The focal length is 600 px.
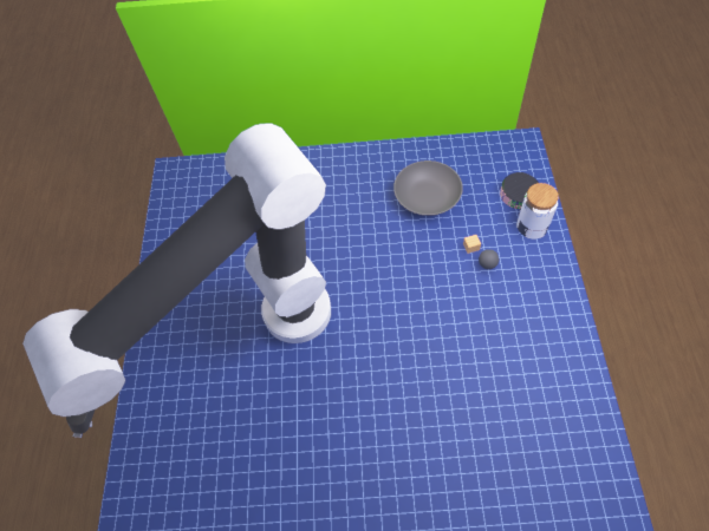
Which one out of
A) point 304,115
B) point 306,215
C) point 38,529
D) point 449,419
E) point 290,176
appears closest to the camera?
point 290,176

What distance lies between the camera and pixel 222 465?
110.1 cm

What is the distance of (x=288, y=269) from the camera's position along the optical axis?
1029mm

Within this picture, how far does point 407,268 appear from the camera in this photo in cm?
128.7

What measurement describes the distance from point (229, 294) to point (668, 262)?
1.719m

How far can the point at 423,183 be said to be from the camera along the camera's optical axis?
139.7cm

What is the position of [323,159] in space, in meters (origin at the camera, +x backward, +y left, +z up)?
(-1.458, 0.076, 0.257)

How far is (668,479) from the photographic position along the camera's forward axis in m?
1.837

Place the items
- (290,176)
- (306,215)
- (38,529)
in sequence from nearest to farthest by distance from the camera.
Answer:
(290,176) < (306,215) < (38,529)

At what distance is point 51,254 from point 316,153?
149.0 centimetres

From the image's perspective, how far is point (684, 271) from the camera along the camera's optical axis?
86.49 inches

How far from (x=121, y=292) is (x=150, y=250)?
1.680ft

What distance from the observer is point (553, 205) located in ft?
3.963

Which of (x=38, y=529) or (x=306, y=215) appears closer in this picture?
(x=306, y=215)

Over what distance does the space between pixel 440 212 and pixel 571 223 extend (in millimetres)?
1220

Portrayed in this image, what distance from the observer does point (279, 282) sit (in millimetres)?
1048

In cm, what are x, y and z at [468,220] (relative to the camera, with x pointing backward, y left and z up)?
(-134.1, -25.6, 10.2)

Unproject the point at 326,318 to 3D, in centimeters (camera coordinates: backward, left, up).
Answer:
(-120.8, 5.6, -10.6)

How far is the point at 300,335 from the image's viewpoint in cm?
118.7

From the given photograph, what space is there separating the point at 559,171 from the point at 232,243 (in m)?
1.932

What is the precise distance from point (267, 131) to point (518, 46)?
0.885 metres

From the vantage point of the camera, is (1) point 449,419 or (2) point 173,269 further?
(1) point 449,419

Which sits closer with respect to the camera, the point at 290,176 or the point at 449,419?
the point at 290,176
